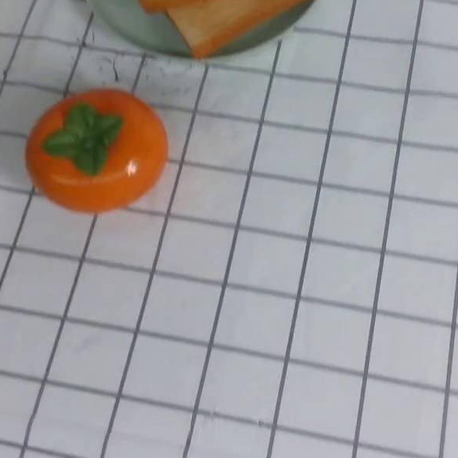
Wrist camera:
Splitting the image down the middle and listing items per half, on which half's list, left or right, does the persimmon not appear? Answer: right
With sorted(objs, key=lambda o: o.x), would the persimmon appear after or before a detection at the image's centre column? Answer: before
